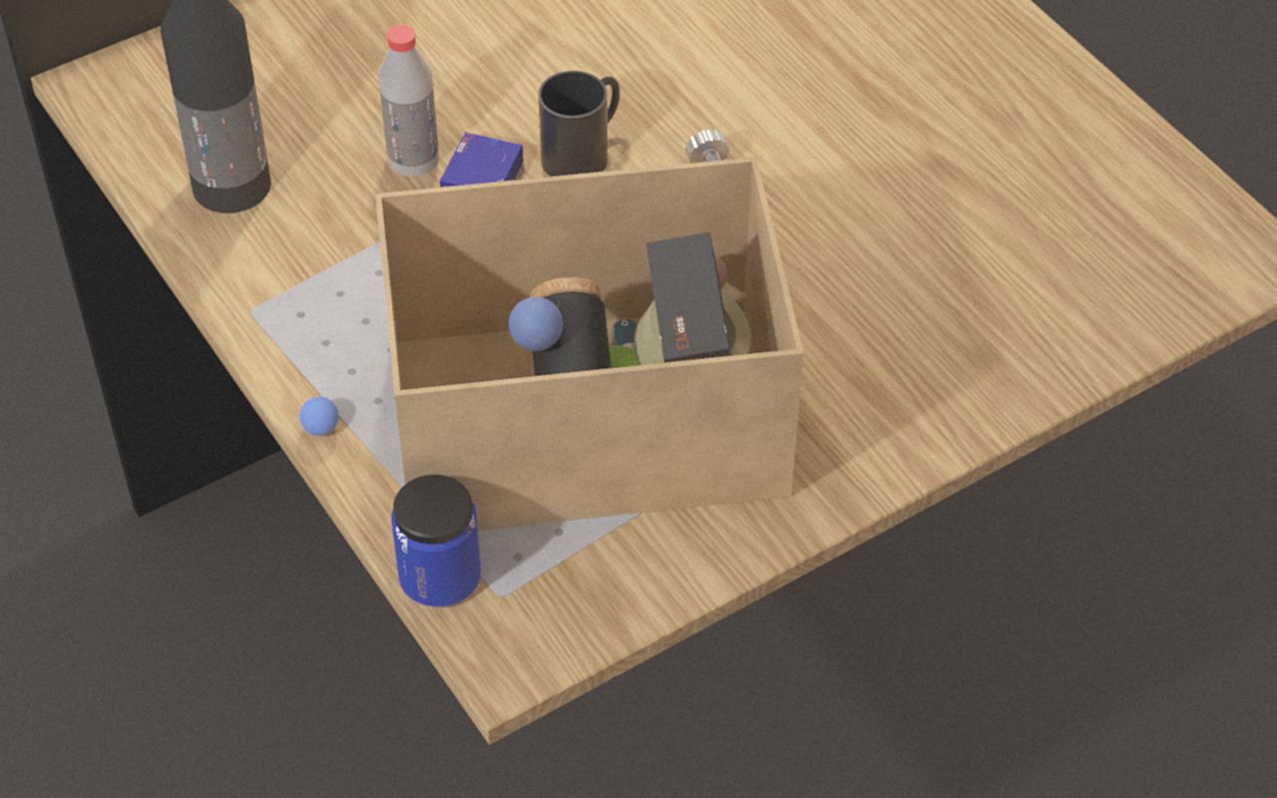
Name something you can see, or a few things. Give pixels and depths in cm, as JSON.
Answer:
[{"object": "bottle", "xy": [408, 106], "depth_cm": 256.8}, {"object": "box", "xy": [482, 162], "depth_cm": 262.7}]

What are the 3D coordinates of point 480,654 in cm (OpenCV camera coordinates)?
(-15.0, 24.3, 224.4)

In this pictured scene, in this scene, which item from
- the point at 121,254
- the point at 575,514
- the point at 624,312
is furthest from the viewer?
the point at 121,254

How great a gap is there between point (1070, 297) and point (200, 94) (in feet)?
3.114

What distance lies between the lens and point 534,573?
2.303 m

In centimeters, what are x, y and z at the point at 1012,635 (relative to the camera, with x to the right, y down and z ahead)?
(51.8, 32.9, 327.8)

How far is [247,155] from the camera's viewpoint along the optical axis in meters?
2.561

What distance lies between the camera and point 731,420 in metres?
2.256

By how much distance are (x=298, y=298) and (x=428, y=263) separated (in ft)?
0.655

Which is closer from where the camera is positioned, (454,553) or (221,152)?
(454,553)

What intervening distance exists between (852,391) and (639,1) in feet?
2.124

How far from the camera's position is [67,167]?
287.6 centimetres

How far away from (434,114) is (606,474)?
1.759 feet

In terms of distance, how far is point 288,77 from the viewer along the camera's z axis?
2.753m

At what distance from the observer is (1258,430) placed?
3.512 meters

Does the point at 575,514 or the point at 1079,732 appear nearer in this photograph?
the point at 575,514

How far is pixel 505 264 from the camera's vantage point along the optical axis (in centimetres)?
241.9

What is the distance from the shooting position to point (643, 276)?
96.95 inches
